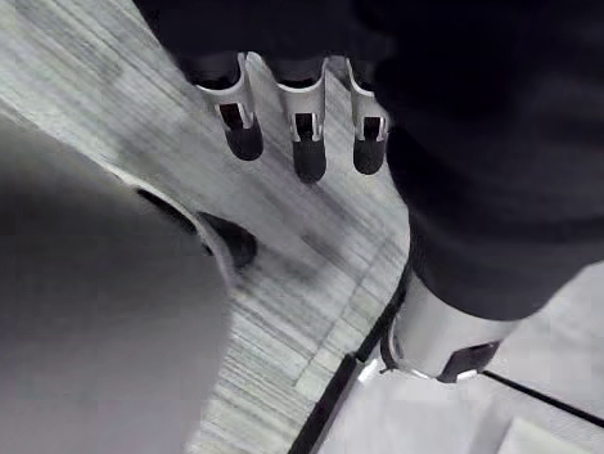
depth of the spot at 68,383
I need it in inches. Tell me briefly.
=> The spot at 68,383 is at a depth of 2.9 inches.
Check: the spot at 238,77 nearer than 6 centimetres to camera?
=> No
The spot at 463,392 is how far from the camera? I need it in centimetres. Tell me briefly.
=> In camera coordinates, the spot at 463,392 has a depth of 41.4 centimetres.
